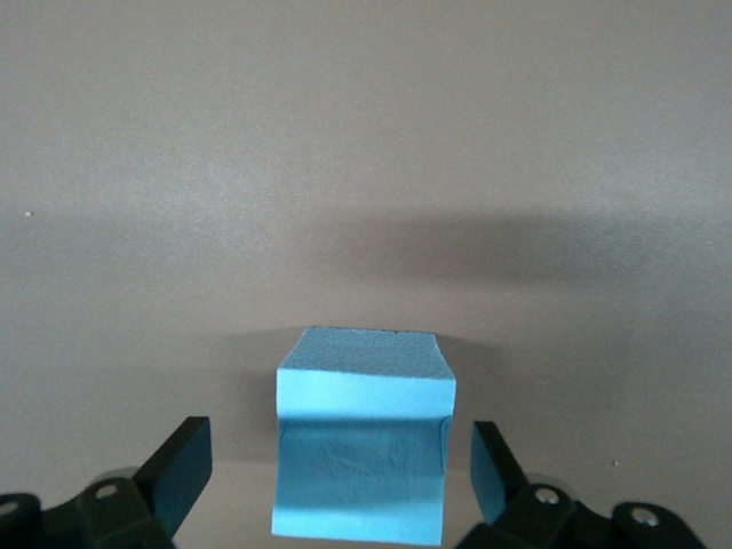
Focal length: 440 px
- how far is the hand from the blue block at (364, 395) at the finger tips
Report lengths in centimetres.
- 3.1cm
